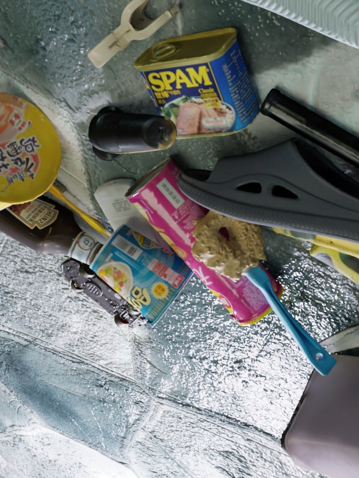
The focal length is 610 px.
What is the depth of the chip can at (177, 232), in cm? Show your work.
Opposite edges: (146, 173), (253, 323)
Real span across the view: about 21.6 cm
Apparent span = sqrt((253 - 146)^2 + (323 - 173)^2) = 184 px
Distance = focal length * real span / apparent span = 610 * 21.6 / 184 = 71.6 cm
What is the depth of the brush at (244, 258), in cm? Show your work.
Opposite edges: (194, 229), (335, 361)
Real span across the view: about 21.8 cm
Apparent span = sqrt((335 - 194)^2 + (361 - 229)^2) = 193 px
Distance = focal length * real span / apparent span = 610 * 21.8 / 193 = 68.9 cm
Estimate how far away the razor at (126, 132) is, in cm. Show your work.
Opposite edges: (88, 139), (173, 122)
Real span across the view: about 8.9 cm
Apparent span = sqrt((173 - 88)^2 + (139 - 122)^2) = 87 px
Distance = focal length * real span / apparent span = 610 * 8.9 / 87 = 62.4 cm
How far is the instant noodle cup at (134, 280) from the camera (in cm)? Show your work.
Opposite edges: (105, 243), (174, 299)
Real span across the view: about 11.1 cm
Apparent span = sqrt((174 - 105)^2 + (299 - 243)^2) = 89 px
Distance = focal length * real span / apparent span = 610 * 11.1 / 89 = 76.1 cm
